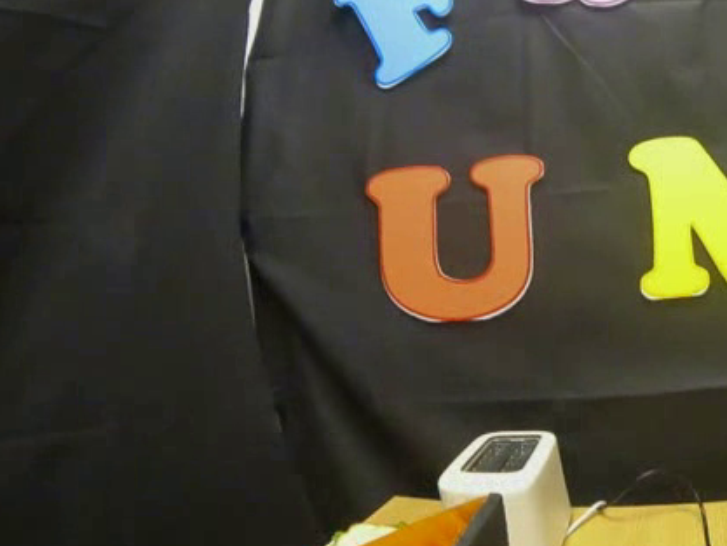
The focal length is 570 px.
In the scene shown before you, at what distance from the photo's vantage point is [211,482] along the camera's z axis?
2.979 feet

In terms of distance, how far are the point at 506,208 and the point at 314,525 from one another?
30.52 inches

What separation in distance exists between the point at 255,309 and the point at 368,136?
0.417m

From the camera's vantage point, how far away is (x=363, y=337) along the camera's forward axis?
0.991 m

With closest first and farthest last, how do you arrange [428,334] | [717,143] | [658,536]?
[658,536] → [717,143] → [428,334]

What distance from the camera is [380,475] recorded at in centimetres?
99.0

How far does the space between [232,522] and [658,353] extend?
0.820 meters

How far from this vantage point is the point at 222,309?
3.321 ft

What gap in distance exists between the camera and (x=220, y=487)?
3.004ft

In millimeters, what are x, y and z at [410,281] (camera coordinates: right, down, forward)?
(80, 16, 950)

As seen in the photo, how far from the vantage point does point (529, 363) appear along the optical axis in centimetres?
85.5

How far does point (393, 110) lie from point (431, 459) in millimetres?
693

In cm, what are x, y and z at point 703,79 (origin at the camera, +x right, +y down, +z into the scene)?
(52.0, -37.1, 72.9)

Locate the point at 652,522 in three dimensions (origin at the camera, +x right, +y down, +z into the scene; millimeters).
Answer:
(349, 397, 617)

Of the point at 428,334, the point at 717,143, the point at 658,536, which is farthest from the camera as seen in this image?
the point at 428,334

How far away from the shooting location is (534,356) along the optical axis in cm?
85.1

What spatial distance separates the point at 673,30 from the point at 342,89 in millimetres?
619

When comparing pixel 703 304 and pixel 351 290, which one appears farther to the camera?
pixel 351 290

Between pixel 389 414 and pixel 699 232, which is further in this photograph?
pixel 389 414

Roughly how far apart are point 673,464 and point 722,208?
48.1 centimetres

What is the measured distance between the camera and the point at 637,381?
2.528ft

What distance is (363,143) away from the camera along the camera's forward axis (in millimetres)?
1006

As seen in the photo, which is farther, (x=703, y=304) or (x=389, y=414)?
(x=389, y=414)
